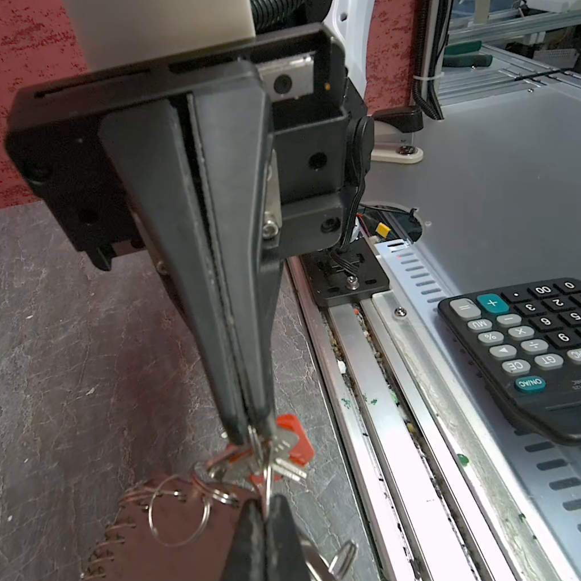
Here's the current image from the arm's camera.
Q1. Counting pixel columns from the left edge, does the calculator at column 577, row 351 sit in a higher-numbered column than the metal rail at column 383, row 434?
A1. yes

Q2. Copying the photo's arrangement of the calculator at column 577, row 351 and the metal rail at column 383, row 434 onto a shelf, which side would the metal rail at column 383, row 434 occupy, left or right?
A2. left

